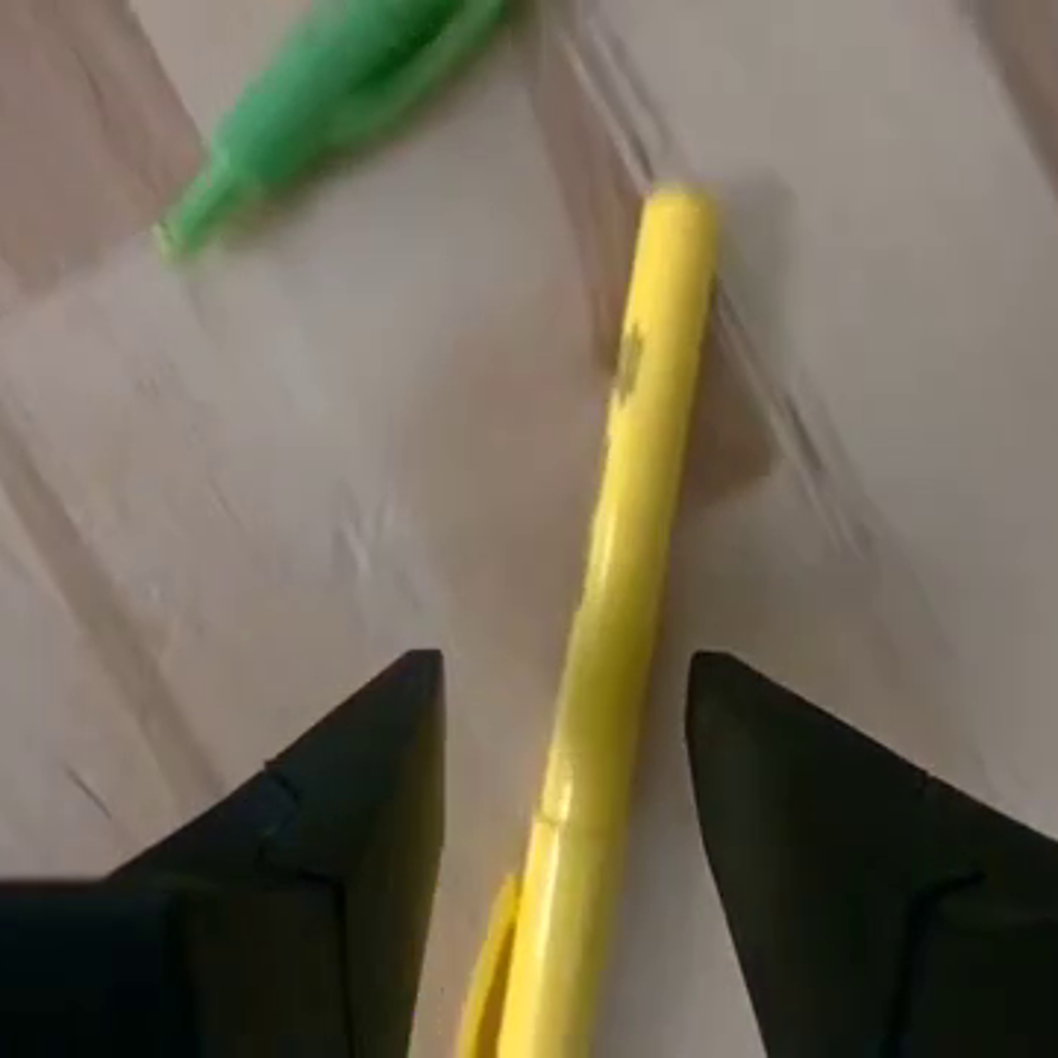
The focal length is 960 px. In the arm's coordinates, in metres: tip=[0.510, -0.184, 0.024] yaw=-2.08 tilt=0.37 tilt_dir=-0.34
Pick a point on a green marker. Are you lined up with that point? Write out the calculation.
Green marker: at (333, 95)
Spot straight below the gripper: (581, 698)
Error right in the image ≈ -0.029 m
Error up in the image ≈ 0.071 m
Image right, in the arm's axes = (cos(yaw), sin(yaw)) = (cos(-2.08), sin(-2.08)) = (-0.487, -0.873)
Image up, in the arm's axes = (-sin(yaw), cos(yaw)) = (0.873, -0.487)
Move = error right * image right + error up * image up = -0.029 * (-0.487, -0.873) + 0.071 * (0.873, -0.487) = (0.076, -0.009) m
New position = tip + move = (0.510, -0.184) + (0.076, -0.009) = (0.586, -0.193) m
Length of the move = sqrt(0.076^2 + (-0.009)^2) = 0.077 m
Lined up (within 0.02 m)? 0.077 >= 0.02, so no
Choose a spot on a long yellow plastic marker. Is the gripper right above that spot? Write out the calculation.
Long yellow plastic marker: at (598, 589)
Spot straight below the gripper: (581, 698)
Error right in the image ≈ 0.002 m
Error up in the image ≈ 0.013 m
Image right, in the arm's axes = (cos(yaw), sin(yaw)) = (cos(-2.08), sin(-2.08)) = (-0.487, -0.873)
Image up, in the arm's axes = (-sin(yaw), cos(yaw)) = (0.873, -0.487)
Move = error right * image right + error up * image up = 0.002 * (-0.487, -0.873) + 0.013 * (0.873, -0.487) = (0.010, -0.008) m
New position = tip + move = (0.510, -0.184) + (0.010, -0.008) = (0.520, -0.192) m
Length of the move = sqrt(0.010^2 + (-0.008)^2) = 0.013 m
Lined up (within 0.02 m)? 0.013 < 0.02, so yes
